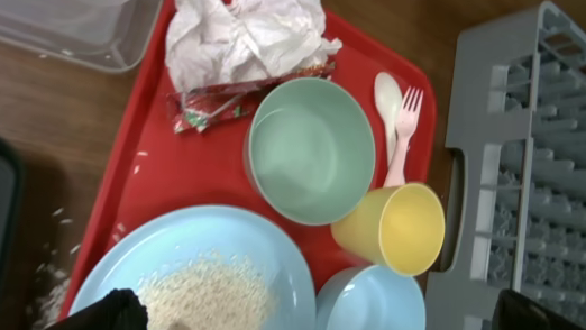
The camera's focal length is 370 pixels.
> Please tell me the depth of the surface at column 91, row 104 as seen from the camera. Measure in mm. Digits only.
272
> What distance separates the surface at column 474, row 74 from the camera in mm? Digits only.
430
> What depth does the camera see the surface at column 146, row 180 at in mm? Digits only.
283
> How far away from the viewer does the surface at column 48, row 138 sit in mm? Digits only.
258
